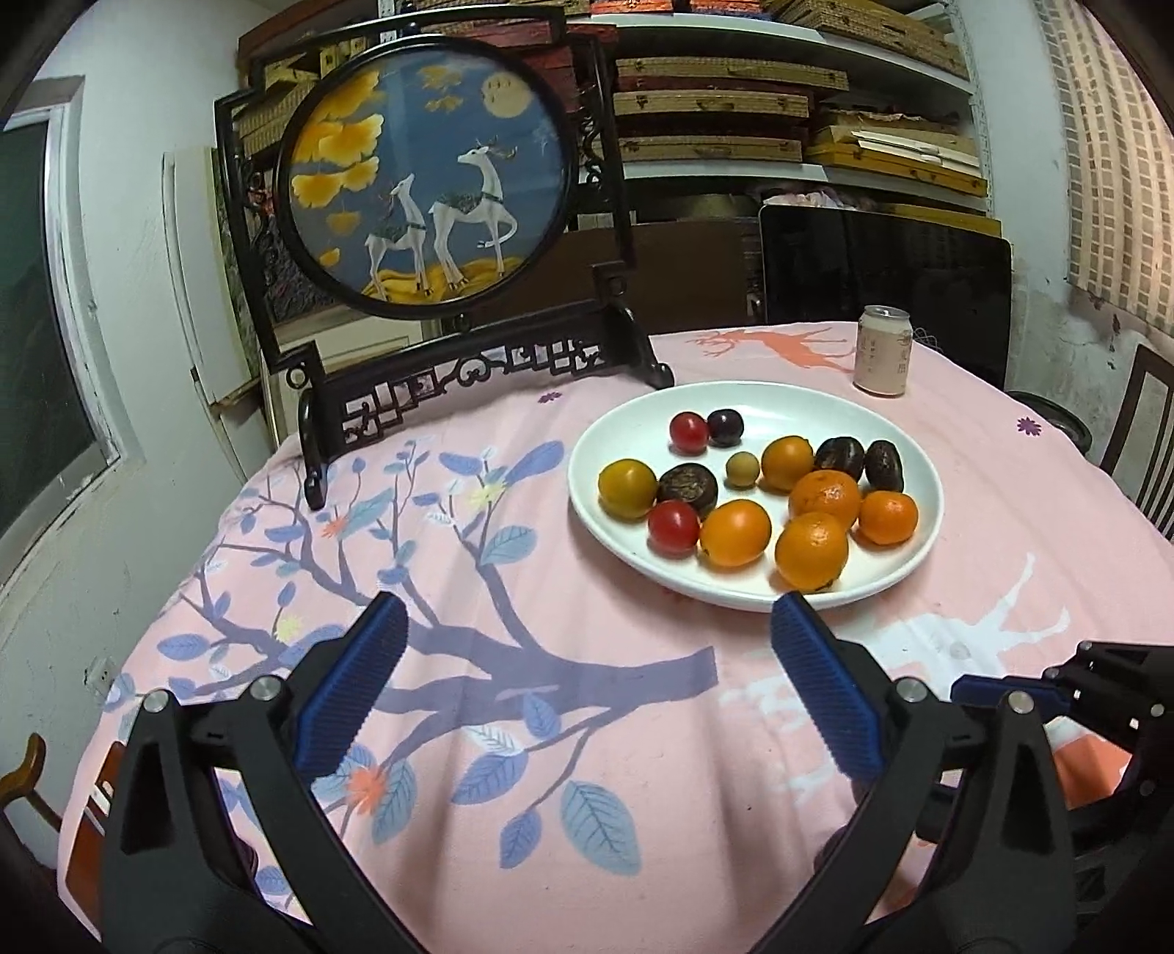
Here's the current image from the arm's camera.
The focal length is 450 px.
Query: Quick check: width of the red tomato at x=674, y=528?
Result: About 2.8 cm
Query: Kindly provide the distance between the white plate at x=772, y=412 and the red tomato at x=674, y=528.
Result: About 19.0 cm
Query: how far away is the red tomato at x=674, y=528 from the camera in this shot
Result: About 24.0 cm
